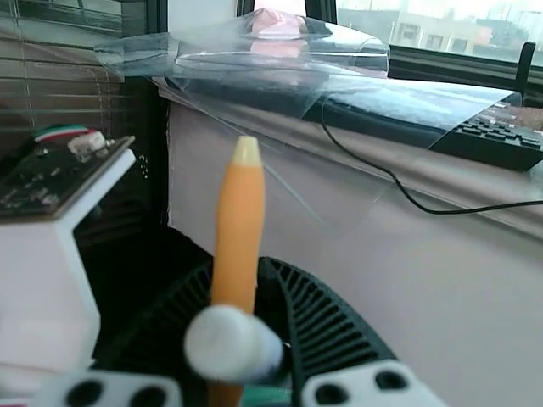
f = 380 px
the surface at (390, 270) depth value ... 44 centimetres.
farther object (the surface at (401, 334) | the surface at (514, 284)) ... The surface at (401, 334).
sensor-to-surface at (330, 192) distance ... 47 centimetres.
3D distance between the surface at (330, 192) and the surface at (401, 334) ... 19 centimetres.
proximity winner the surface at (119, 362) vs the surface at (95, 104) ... The surface at (119, 362).
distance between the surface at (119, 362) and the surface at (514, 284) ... 38 centimetres.
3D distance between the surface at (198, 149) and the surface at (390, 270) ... 35 centimetres.
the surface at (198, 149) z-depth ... 63 centimetres.
